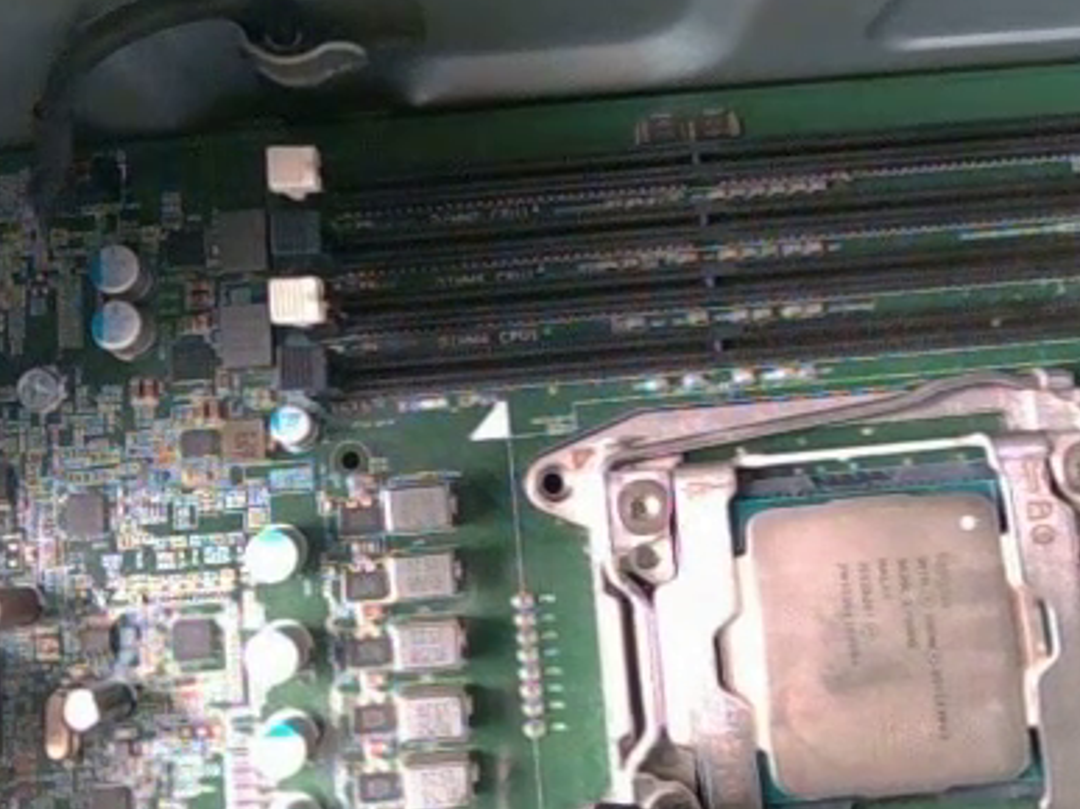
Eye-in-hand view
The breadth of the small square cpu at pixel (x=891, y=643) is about 4 centimeters.
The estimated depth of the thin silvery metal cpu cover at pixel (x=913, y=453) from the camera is 17 centimeters.
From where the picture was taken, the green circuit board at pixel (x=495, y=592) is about 17 centimeters away.
